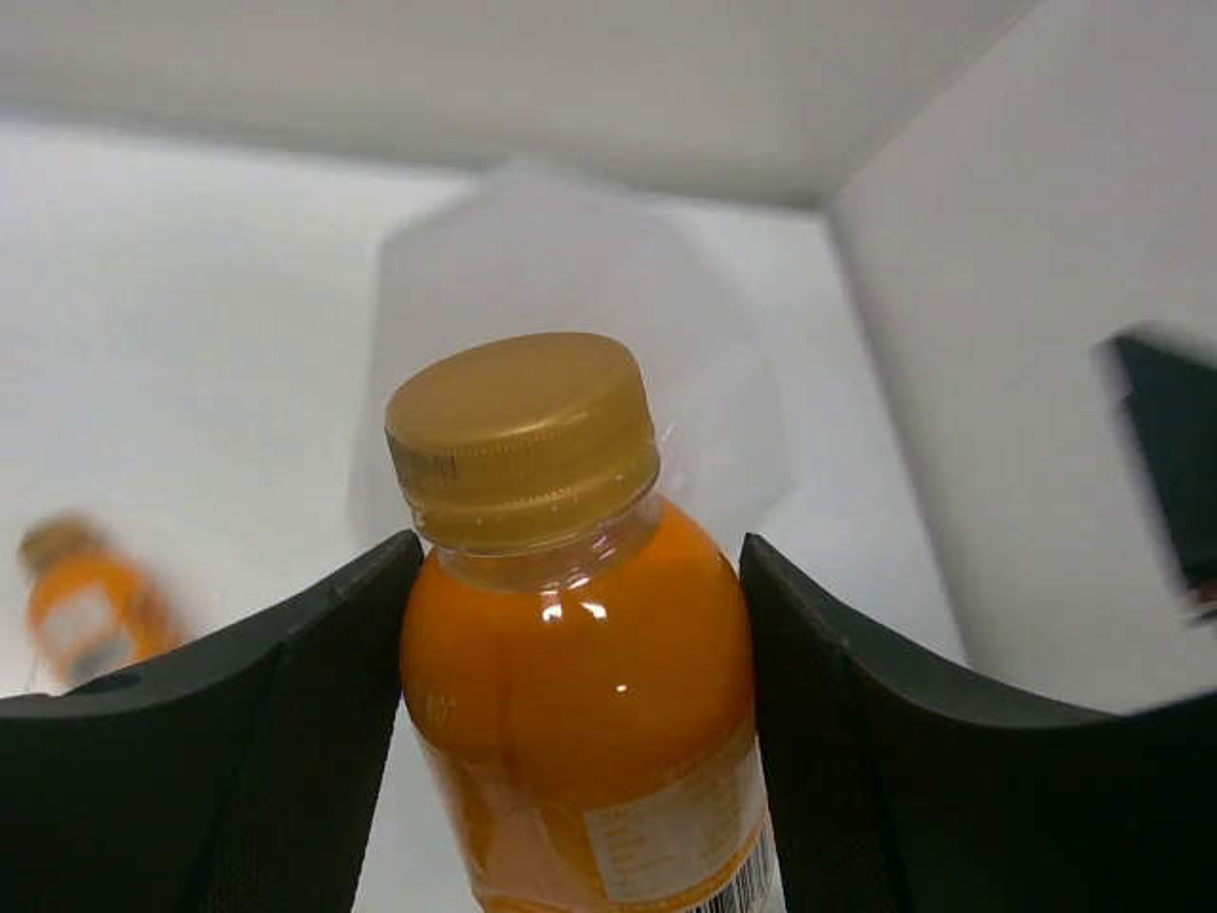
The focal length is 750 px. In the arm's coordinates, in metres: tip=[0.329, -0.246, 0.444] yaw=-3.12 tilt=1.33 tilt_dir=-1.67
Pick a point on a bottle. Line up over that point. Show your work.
Bottle: at (573, 666)
Going straight down, the gripper lands at: (578, 546)
Error right in the picture ≈ -0.014 m
Error up in the picture ≈ -0.029 m
Picture right, in the arm's axes = (cos(yaw), sin(yaw)) = (cos(-3.12), sin(-3.12)) = (-1.000, -0.022)
Picture up, in the arm's axes = (-sin(yaw), cos(yaw)) = (0.022, -1.000)
Move = error right · picture right + error up · picture up = -0.014 · (-1.000, -0.022) + (-0.029) · (0.022, -1.000) = (0.013, 0.029) m
New position = tip + move = (0.329, -0.246) + (0.013, 0.029) = (0.342, -0.217) m
Distance to move = √(0.013² + 0.029²) = 0.032 m
Lined up before the move (within 0.02 m)? 0.032 ≥ 0.02, so no
